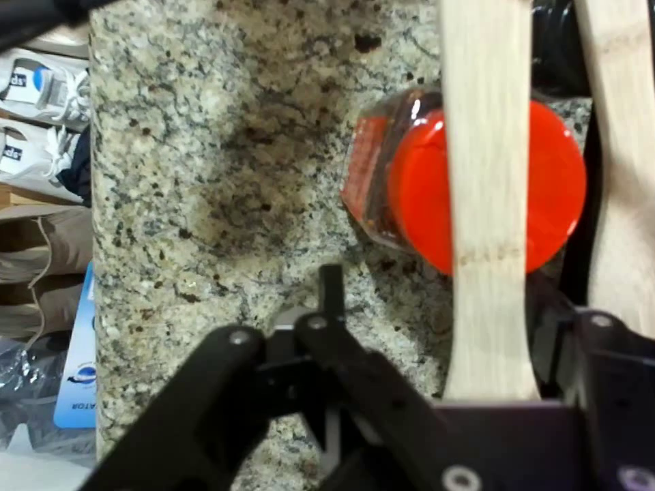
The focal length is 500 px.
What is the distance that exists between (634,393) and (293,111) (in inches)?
8.91

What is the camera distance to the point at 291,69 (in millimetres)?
273

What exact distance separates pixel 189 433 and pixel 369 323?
22.7 centimetres

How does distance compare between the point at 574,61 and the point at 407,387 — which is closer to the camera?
the point at 407,387

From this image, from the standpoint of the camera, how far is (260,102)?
27.6 cm

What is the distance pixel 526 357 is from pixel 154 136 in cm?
22.1

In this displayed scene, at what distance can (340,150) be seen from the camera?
28.3 cm

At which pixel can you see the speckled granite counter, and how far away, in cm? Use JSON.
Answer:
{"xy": [209, 157], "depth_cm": 28.0}

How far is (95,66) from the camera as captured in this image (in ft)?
0.885

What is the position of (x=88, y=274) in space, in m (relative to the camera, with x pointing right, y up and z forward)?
(-0.297, -0.036, 0.630)

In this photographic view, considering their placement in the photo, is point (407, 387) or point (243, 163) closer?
point (407, 387)

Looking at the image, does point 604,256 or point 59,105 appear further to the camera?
point 59,105

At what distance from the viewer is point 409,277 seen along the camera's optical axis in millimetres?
303

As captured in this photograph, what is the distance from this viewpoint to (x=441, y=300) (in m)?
0.307

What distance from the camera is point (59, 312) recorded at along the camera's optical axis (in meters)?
0.615

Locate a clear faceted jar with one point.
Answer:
(371, 163)

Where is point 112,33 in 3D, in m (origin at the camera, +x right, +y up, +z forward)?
(-0.112, 0.111, 0.264)

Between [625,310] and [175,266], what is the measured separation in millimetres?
227

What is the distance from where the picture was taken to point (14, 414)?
62.0 cm
